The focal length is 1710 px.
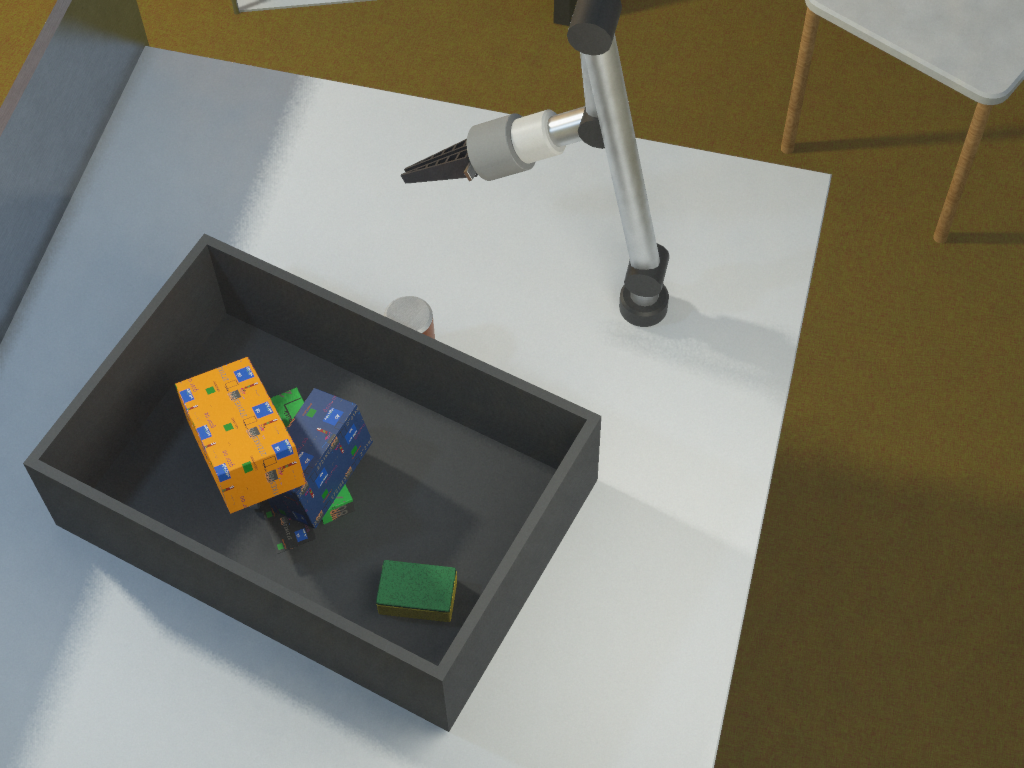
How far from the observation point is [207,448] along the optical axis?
211.3 centimetres

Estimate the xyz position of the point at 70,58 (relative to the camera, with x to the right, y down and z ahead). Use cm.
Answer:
(-63.2, -46.6, 244.2)

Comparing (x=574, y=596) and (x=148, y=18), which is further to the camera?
(x=148, y=18)

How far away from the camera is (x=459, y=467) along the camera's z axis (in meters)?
2.294

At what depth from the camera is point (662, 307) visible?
2387mm

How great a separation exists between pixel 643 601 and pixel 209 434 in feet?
1.939

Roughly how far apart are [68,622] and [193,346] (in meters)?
0.424

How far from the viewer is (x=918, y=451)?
3270 millimetres

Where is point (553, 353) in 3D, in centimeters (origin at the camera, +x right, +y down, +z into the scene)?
(5.8, -4.3, 238.9)

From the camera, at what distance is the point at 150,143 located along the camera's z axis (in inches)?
102.21

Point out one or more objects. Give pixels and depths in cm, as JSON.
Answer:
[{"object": "sponge", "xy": [416, 591], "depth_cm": 216.0}]

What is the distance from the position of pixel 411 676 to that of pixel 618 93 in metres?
0.733

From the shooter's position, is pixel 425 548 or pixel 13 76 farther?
pixel 13 76

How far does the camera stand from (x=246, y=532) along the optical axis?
2248mm

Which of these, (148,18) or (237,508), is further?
(148,18)

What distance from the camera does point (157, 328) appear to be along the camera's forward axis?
2259 millimetres

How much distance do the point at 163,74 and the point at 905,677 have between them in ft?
5.381

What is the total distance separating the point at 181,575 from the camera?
2.152 metres
